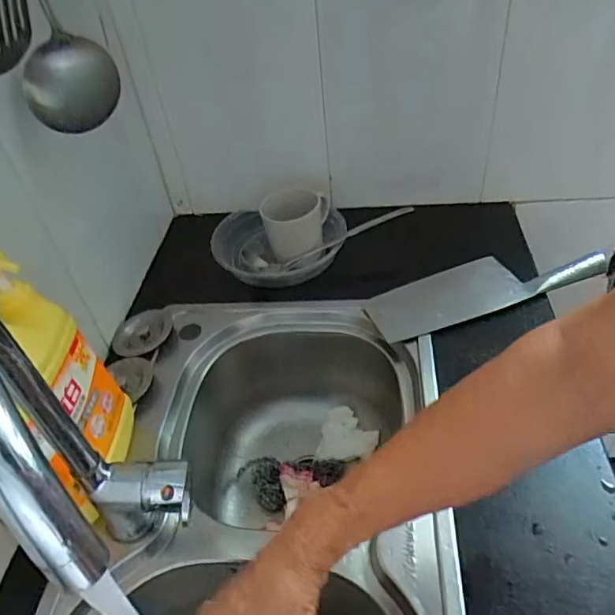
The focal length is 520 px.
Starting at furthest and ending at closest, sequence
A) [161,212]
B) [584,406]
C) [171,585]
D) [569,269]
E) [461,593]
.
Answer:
[161,212], [569,269], [171,585], [461,593], [584,406]

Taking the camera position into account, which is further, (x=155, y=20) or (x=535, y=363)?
(x=155, y=20)

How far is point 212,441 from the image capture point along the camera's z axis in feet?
2.557

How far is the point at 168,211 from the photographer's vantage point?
0.893 meters

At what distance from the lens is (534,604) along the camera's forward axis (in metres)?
0.431

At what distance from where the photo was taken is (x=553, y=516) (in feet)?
1.566

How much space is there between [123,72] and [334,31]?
41.8 centimetres

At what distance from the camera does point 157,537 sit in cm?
50.4

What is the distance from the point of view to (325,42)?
100.3 cm

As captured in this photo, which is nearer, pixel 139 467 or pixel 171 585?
pixel 139 467

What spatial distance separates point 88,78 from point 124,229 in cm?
43.4

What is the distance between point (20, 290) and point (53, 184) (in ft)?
1.396

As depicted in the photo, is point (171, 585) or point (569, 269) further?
point (569, 269)

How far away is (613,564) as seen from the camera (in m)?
0.448

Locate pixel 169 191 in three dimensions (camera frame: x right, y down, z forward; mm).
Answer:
(-236, -199, 880)

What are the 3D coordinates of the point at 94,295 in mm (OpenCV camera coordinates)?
(-373, -21, 901)

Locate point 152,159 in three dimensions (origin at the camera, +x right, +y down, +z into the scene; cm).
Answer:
(-25.1, -23.9, 83.5)

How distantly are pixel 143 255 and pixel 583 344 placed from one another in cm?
77.9

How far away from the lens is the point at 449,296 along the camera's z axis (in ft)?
2.277

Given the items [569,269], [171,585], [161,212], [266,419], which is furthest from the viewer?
[161,212]

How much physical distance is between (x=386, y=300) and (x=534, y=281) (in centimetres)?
20.0

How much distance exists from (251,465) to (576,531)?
16.05 inches

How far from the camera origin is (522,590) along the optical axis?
440 millimetres
